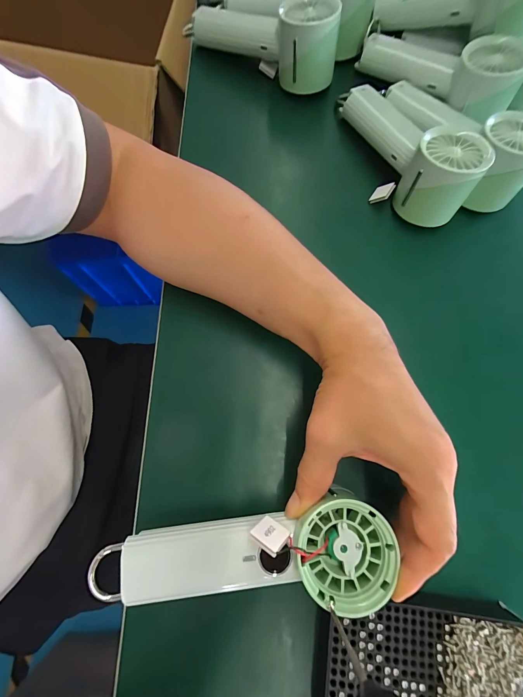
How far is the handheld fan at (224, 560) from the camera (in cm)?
19.2
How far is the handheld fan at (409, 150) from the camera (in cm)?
29.1
